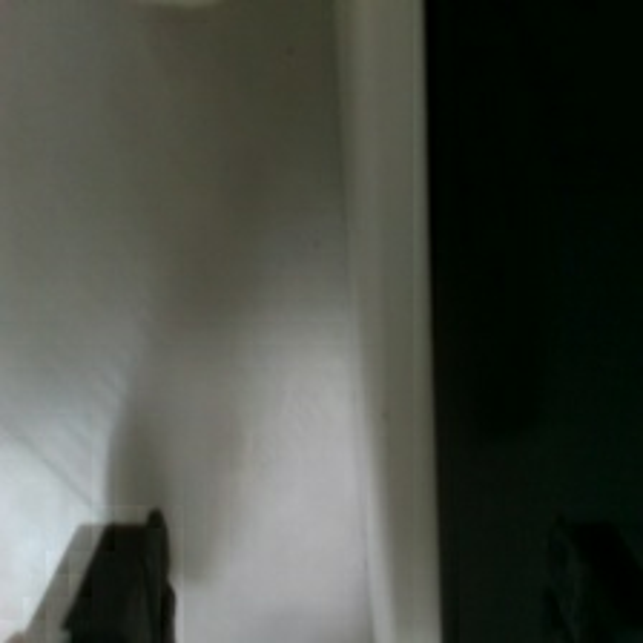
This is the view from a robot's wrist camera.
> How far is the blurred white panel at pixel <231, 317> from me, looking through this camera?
0.094 metres
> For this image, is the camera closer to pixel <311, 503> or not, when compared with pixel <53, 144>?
no
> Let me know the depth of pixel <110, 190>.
0.087 metres
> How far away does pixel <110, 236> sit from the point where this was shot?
0.089 metres
